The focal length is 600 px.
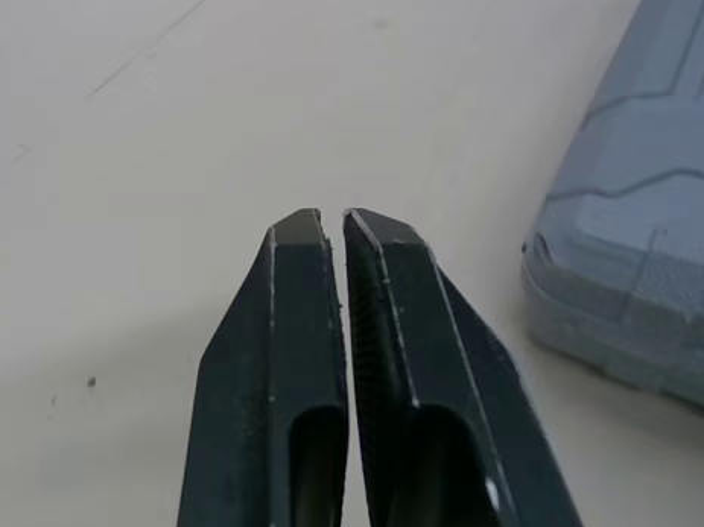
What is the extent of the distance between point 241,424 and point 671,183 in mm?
110

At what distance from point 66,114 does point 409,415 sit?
24.0cm

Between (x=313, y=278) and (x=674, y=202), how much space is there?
90mm

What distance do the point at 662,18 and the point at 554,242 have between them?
0.08m

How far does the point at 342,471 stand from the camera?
6.4 cm

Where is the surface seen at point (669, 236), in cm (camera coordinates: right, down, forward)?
(6.1, -0.5, 12.1)

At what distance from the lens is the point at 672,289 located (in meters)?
0.12

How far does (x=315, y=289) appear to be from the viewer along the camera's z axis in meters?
0.07

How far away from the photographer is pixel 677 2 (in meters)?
0.17

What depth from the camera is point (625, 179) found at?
0.13m

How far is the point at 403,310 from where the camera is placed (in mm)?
67

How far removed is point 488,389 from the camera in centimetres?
6.3

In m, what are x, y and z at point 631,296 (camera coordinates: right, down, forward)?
(0.055, 0.007, 0.123)

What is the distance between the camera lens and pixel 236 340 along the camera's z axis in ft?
0.21

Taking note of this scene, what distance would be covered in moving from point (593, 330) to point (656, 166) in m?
0.04

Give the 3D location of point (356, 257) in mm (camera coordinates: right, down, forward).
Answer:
(0, -1, 80)

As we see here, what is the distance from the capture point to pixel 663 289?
0.12m
